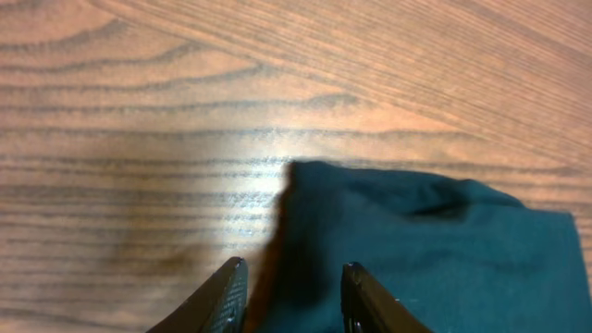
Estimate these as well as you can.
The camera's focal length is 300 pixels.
100 mm — is the spot at pixel [566, 162] closer than that to the camera? no
Under 300 mm from the camera, the spot at pixel [469, 18]? yes
How far is the spot at pixel [566, 263] from me, looking through this camera? Give it in mm. Use a full sentence. The camera sees the spot at pixel [566, 263] at a depth of 195 mm.
How far would I have to move to get from the spot at pixel [86, 272] to the spot at pixel [138, 82] in a straight line? Give it in mm. Use a full sentence. The 3D distance between the spot at pixel [86, 272] and the spot at pixel [138, 82] comes to 81 mm.
